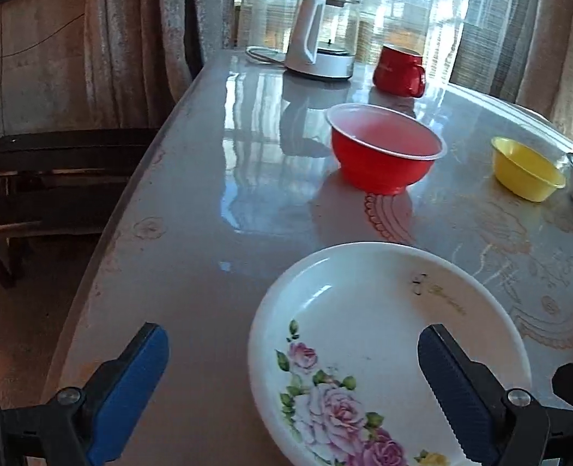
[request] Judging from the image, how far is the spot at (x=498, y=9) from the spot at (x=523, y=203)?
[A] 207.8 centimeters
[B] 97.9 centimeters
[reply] B
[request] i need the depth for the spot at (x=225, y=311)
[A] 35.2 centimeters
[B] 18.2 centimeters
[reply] B
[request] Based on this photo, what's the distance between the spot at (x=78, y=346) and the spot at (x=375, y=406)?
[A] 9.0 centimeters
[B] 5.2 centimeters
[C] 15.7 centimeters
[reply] C
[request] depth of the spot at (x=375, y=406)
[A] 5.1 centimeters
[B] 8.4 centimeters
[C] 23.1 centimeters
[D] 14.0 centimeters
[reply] D
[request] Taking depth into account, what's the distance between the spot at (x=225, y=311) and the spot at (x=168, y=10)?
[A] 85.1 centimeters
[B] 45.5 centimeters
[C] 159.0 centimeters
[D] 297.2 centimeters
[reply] A
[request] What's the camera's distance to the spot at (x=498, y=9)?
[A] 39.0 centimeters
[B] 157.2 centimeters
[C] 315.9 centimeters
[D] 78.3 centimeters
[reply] D
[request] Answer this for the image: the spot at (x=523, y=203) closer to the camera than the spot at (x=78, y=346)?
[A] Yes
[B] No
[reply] B
